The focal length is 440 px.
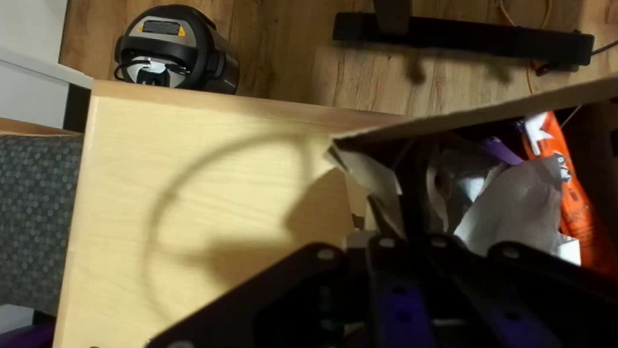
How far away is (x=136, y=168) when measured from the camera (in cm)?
59.2

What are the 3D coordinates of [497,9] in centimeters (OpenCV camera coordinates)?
(53.1, -46.4, 124.4)

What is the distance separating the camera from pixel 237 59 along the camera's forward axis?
4.558 ft

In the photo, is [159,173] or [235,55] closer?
[159,173]

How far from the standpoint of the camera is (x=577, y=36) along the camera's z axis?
1.153 m

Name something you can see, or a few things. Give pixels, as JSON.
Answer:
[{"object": "orange packet", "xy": [569, 184]}]

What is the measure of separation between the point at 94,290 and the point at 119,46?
0.804 meters

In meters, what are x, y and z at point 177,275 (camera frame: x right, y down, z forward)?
(-0.173, 0.134, 0.575)

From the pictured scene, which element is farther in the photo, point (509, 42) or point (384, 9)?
point (509, 42)

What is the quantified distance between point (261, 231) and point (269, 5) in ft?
3.433

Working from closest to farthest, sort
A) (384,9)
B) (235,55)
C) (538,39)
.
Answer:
1. (384,9)
2. (538,39)
3. (235,55)

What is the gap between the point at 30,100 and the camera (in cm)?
127.3

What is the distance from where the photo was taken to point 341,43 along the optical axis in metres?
1.341

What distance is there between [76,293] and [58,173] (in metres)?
0.450

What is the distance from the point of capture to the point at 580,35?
3.775 feet

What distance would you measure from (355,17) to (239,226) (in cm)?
91.0

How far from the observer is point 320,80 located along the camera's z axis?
1.353m

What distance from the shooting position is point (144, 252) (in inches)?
23.07
